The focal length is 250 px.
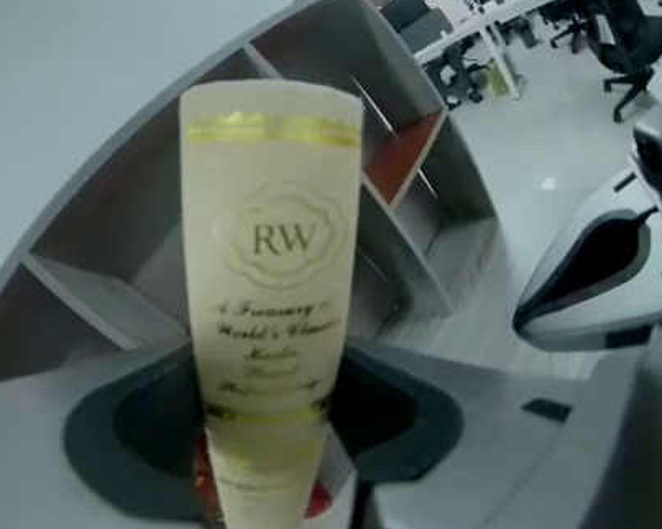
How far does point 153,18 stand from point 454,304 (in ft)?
2.470

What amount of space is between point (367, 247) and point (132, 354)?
17.14 inches

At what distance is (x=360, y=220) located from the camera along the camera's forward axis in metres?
0.398

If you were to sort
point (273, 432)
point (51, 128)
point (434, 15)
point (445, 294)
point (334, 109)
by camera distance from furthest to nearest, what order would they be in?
point (434, 15), point (445, 294), point (51, 128), point (273, 432), point (334, 109)

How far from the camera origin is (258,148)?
0.049 metres

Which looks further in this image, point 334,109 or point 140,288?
point 140,288

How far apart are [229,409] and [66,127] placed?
0.413 m

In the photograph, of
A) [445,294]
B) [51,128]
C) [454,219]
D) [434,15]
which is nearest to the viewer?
[51,128]

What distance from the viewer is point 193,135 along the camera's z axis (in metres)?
0.049

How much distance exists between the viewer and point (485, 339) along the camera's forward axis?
1.365ft

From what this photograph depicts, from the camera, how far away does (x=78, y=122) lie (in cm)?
19.1

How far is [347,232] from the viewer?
70mm

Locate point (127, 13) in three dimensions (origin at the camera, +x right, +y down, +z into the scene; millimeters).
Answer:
(-304, -396, 180)

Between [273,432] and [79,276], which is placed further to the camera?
[79,276]

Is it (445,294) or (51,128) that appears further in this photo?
(445,294)

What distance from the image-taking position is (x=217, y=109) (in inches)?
1.77

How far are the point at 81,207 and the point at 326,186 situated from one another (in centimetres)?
26.7

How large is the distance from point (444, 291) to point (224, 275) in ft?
1.484

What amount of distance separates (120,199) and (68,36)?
0.977 ft

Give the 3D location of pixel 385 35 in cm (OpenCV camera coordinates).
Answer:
(11.4, -36.9, 31.4)

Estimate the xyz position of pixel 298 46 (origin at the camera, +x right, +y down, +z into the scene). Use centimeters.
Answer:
(-4.0, -39.2, 34.4)

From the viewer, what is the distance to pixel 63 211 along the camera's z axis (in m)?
0.133

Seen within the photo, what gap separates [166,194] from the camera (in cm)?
28.0
